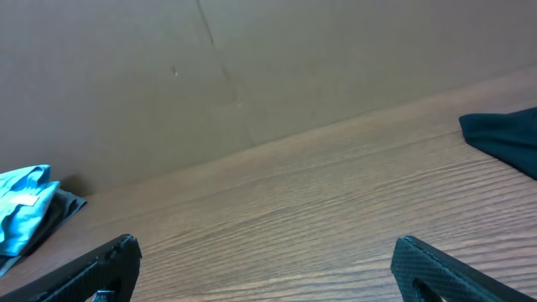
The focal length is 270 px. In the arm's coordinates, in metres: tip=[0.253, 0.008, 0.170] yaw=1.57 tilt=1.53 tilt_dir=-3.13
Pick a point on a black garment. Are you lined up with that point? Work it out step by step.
Black garment: at (498, 133)
Going straight down, the gripper lands: below the picture
Offset right in the picture ≈ 0.274 m
Offset up in the picture ≈ 0.269 m
Picture right, in the arm's axes = (cos(yaw), sin(yaw)) = (cos(1.57), sin(1.57)) = (0.001, 1.000)
Picture up, in the arm's axes = (-sin(yaw), cos(yaw)) = (-1.000, 0.001)
Move = offset right × picture right + offset up × picture up = 0.274 × (0.001, 1.000) + 0.269 × (-1.000, 0.001) = (-0.269, 0.274) m
Target = tip + move = (0.253, 0.008) + (-0.269, 0.274) = (-0.016, 0.282) m
Length of the move = √((-0.269)² + 0.274²) = 0.384 m
Lined up (within 0.02 m)? 0.384 ≥ 0.02, so no
